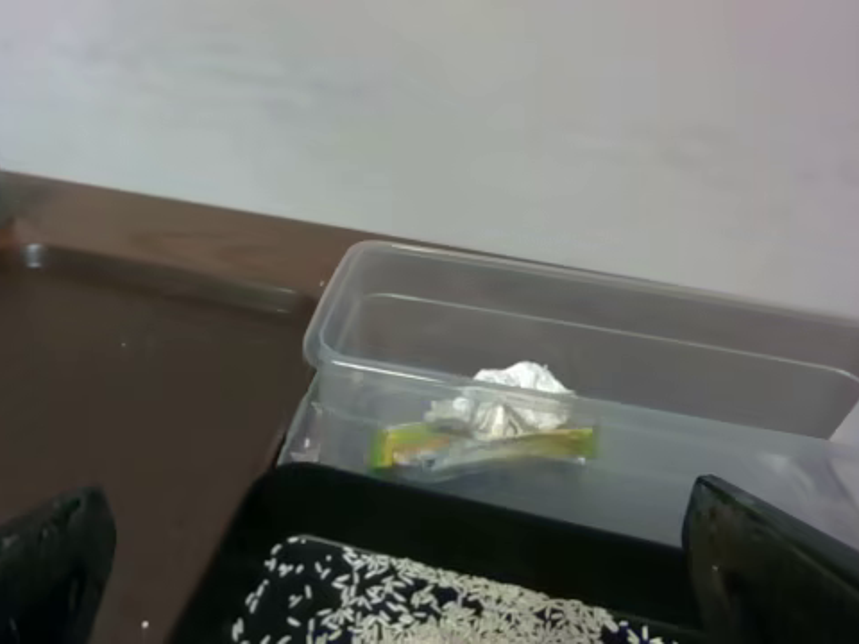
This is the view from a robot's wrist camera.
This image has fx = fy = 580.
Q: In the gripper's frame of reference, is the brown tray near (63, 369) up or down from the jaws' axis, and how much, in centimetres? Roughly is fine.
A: 11 cm down
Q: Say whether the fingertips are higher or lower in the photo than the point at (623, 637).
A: Higher
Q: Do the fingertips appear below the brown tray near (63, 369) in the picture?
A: Yes
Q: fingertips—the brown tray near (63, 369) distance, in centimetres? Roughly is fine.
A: About 35 cm
